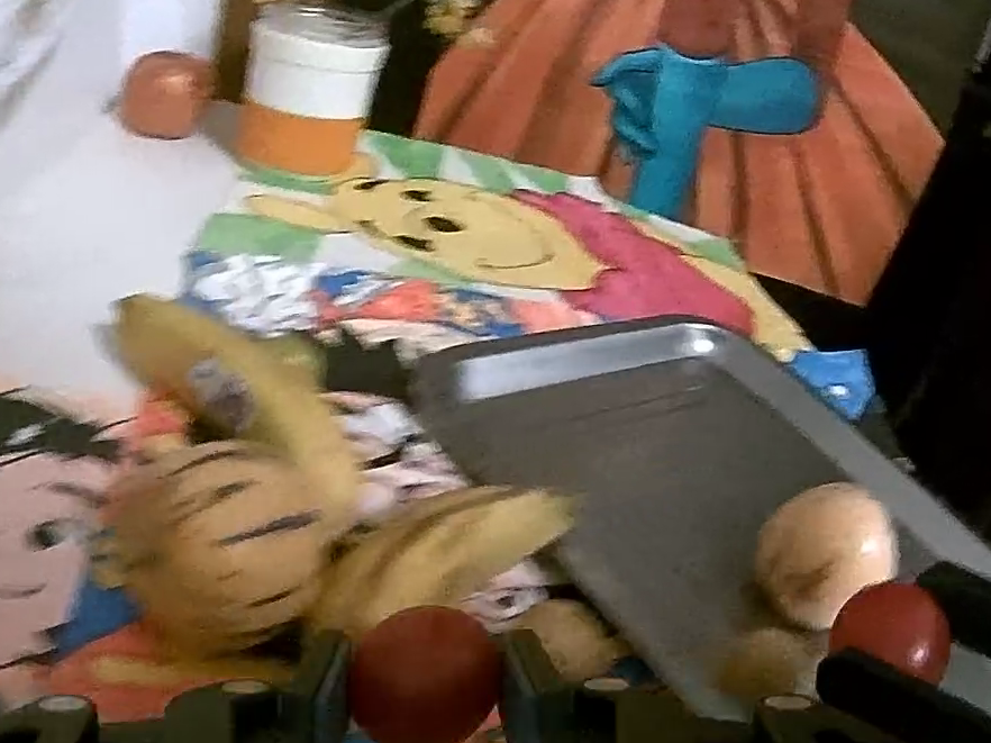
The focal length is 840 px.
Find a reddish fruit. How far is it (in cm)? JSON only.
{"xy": [425, 677], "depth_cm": 13.3}
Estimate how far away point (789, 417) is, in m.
0.384
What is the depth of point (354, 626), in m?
0.194
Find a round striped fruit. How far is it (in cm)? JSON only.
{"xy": [219, 534], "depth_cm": 17.9}
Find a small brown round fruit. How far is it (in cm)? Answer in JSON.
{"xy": [169, 88], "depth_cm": 49.0}
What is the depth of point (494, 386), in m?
0.349
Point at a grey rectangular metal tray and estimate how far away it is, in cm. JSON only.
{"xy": [674, 433], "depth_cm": 35.4}
